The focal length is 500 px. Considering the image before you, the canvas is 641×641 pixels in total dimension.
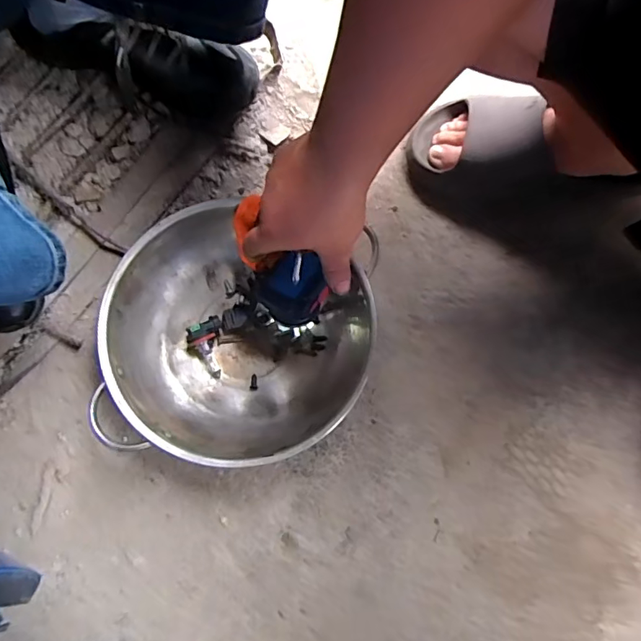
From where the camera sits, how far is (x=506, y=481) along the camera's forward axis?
0.501 m

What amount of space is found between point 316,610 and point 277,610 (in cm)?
3.8

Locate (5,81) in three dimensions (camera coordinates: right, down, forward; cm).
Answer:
(-34.7, -26.3, 54.6)

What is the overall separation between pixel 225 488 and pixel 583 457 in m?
0.367

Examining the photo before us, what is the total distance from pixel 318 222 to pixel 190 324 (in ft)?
0.773

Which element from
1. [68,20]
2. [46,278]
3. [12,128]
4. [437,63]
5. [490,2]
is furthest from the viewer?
[12,128]

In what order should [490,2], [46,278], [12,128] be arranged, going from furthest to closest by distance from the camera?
1. [12,128]
2. [46,278]
3. [490,2]

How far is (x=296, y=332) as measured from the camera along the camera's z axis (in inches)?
21.21

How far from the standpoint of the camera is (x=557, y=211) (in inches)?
22.59

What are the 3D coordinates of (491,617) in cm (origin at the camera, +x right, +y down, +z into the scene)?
(16.0, 27.8, 46.4)

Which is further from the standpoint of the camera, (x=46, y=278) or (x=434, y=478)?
(x=434, y=478)

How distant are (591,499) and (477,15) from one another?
0.450 meters

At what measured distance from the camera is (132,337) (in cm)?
50.8

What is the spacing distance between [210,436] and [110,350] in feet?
0.424

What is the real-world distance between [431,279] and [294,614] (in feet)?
1.214

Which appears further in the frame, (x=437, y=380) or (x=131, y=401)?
(x=437, y=380)

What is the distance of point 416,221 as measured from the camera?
0.578m

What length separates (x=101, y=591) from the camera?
48.6cm

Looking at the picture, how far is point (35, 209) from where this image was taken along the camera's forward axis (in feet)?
1.770

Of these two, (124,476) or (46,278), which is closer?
(46,278)

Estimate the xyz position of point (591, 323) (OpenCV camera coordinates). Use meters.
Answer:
(0.295, 0.003, 0.539)

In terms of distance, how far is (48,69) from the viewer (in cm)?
54.7

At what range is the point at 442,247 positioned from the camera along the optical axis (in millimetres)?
569
